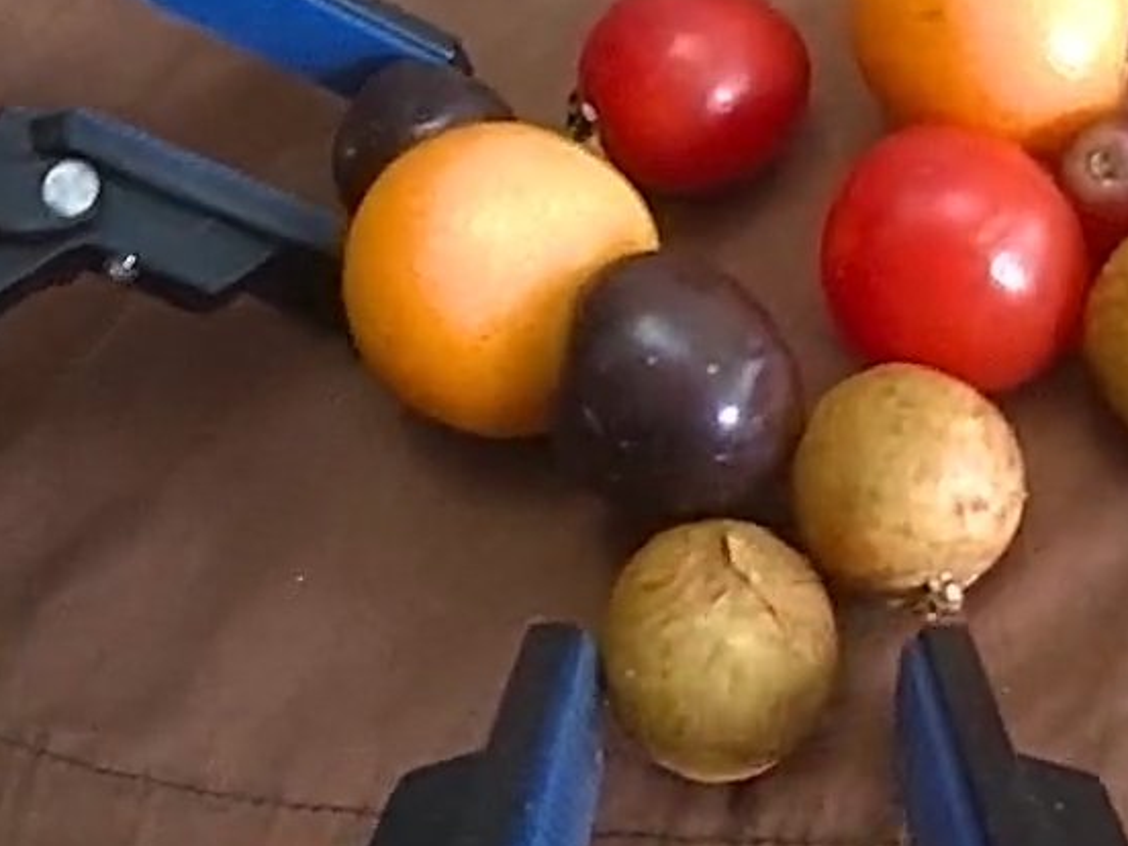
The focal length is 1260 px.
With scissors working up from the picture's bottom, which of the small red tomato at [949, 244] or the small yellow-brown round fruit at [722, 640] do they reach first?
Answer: the small yellow-brown round fruit
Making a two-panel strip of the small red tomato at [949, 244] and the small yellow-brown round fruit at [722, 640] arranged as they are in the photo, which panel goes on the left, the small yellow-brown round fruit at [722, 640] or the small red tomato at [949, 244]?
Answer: the small yellow-brown round fruit
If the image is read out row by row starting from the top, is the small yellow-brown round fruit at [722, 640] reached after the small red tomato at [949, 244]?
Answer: yes
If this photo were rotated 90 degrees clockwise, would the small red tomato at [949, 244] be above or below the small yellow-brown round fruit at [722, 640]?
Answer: below
